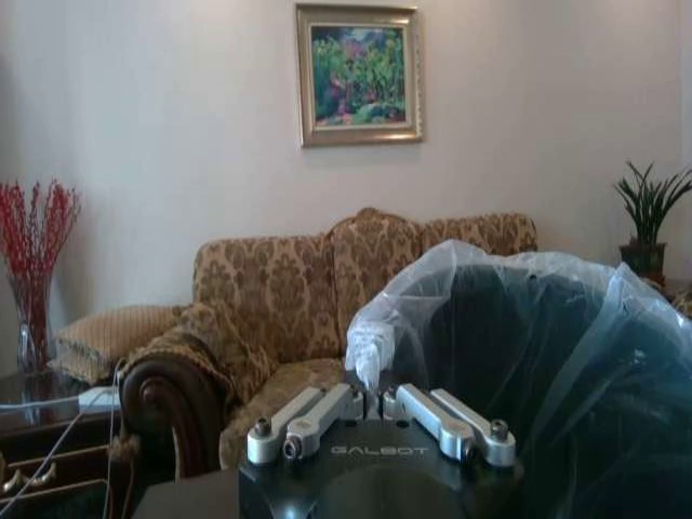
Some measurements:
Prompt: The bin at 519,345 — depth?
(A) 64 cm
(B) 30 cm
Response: (B) 30 cm

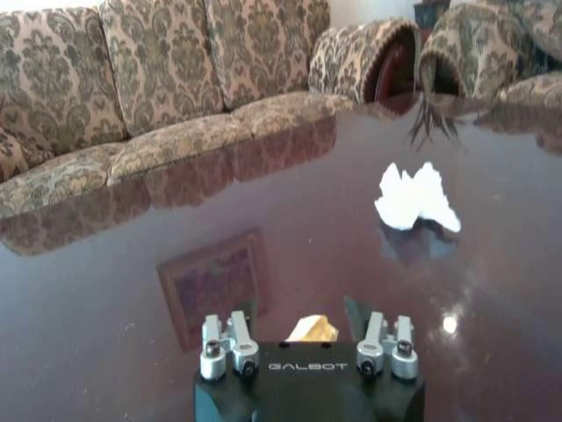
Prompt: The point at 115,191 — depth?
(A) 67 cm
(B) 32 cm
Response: (A) 67 cm

